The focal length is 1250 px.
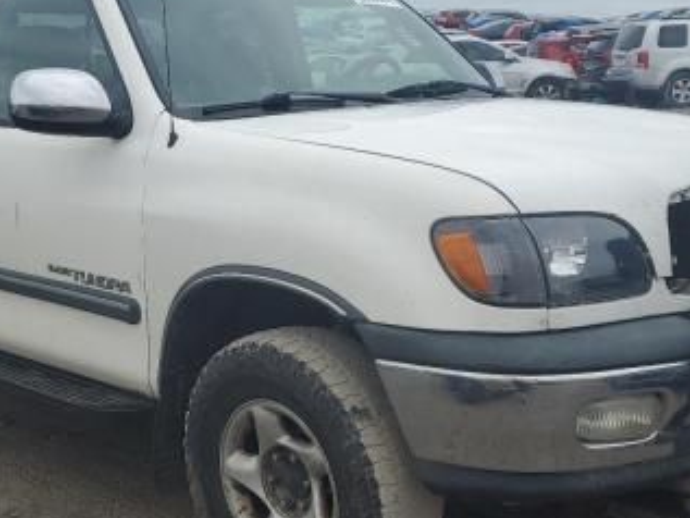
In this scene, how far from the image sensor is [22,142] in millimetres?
4227

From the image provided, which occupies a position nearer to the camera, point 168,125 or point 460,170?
point 460,170

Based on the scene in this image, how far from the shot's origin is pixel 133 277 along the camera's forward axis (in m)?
3.79

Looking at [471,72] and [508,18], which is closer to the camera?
[471,72]

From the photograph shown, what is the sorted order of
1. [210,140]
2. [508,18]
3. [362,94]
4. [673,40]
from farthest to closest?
[508,18], [673,40], [362,94], [210,140]

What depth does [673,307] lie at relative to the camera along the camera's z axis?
3.14 m

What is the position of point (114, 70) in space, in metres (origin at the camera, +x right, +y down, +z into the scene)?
(-0.74, -0.61, 4.01)

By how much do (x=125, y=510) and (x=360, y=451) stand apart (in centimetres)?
169

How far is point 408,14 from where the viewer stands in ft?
16.6

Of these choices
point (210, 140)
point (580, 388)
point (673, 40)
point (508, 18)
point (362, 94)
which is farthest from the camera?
point (508, 18)

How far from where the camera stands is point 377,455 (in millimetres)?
3112

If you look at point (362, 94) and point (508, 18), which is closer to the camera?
point (362, 94)

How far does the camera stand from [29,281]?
4.22 metres

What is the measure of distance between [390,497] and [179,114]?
1.40 metres

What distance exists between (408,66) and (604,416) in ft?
6.64

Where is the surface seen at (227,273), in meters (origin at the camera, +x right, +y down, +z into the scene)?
(-0.32, 0.04, 3.43)

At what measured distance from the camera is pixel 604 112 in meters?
4.15

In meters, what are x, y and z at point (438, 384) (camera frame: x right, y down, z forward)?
(0.22, 0.30, 2.95)

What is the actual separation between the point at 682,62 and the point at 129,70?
2065 centimetres

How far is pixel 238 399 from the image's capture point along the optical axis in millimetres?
3457

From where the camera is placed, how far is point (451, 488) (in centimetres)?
301

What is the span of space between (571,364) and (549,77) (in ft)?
71.2

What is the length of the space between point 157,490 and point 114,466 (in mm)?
376
